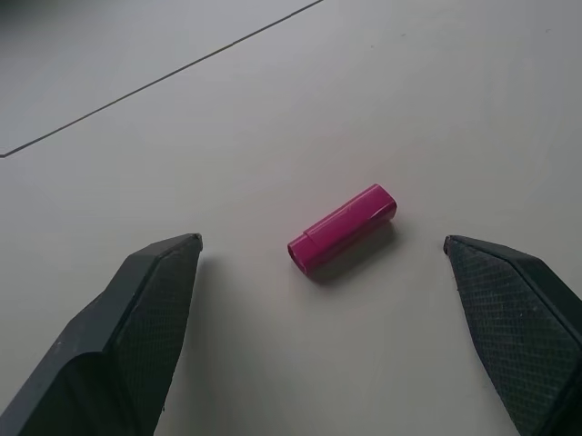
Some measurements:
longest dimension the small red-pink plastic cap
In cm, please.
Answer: 3.3
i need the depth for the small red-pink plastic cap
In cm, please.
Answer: 10.0
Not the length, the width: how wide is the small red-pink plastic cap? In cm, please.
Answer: 1.0
